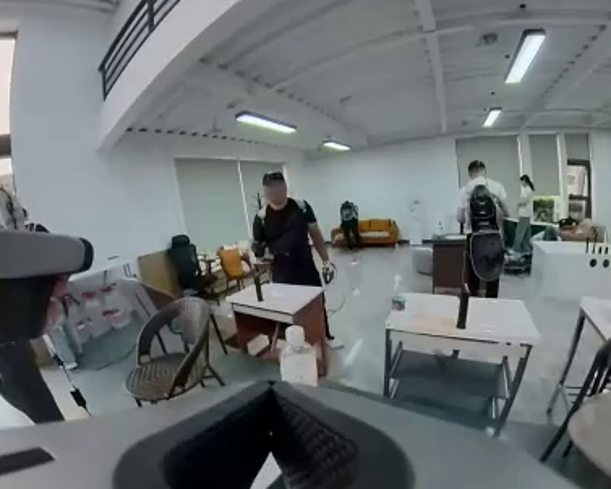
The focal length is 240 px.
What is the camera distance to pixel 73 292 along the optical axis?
2146mm

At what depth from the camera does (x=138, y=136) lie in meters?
3.24

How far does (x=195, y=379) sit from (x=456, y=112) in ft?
18.34

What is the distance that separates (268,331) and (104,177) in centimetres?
324.3

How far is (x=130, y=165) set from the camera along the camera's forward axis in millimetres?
3163

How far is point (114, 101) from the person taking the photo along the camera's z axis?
84.83 inches

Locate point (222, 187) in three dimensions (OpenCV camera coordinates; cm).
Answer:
(-168.8, -121.4, 485.2)

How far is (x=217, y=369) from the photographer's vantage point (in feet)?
5.55

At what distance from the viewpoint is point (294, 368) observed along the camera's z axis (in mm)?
387

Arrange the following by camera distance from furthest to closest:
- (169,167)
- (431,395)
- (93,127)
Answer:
(169,167) > (93,127) > (431,395)

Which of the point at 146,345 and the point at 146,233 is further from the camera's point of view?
the point at 146,233

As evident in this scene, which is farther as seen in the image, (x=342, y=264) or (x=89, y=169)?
(x=342, y=264)

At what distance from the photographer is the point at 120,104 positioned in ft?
6.80

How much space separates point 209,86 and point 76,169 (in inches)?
87.27

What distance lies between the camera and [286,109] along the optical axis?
3486 millimetres

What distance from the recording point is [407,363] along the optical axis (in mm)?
1333

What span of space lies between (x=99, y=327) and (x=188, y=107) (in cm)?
312.3

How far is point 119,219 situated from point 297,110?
315.4 cm

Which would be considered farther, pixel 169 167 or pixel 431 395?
pixel 169 167

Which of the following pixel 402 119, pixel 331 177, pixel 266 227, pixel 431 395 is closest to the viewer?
pixel 431 395

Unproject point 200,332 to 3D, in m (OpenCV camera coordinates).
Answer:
(-0.465, 0.392, 0.983)

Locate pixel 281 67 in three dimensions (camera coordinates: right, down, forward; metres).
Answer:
(-0.221, -1.951, 2.394)

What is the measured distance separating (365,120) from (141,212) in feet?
14.14
